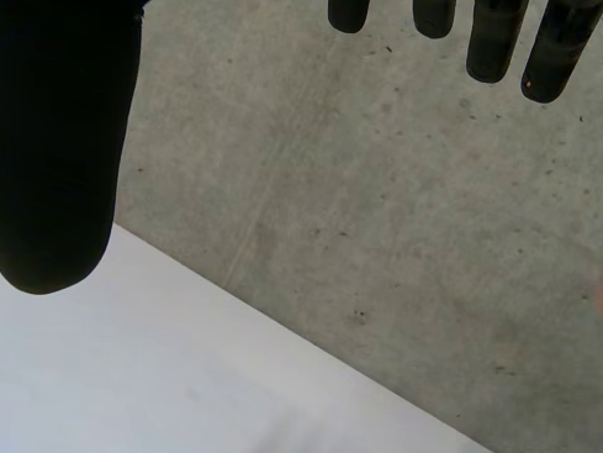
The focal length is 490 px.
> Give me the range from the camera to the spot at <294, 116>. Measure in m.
0.707
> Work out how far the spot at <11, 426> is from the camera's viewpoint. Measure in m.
0.370
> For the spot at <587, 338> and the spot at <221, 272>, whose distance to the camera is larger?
spot at <221, 272>
